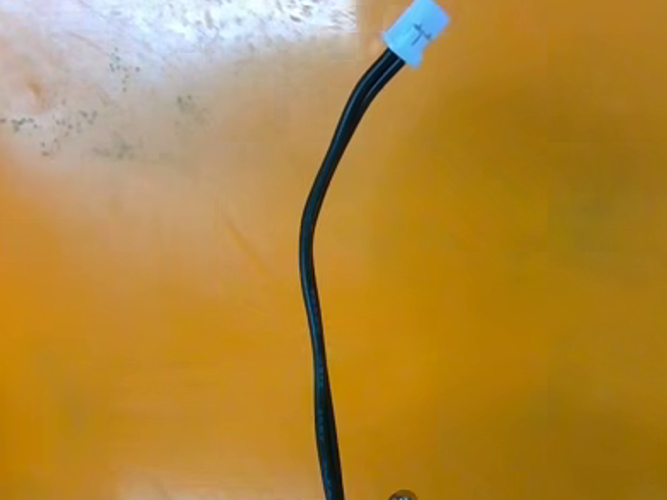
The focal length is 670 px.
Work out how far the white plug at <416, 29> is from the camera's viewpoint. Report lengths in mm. 148
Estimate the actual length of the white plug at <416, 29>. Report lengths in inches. 0.5
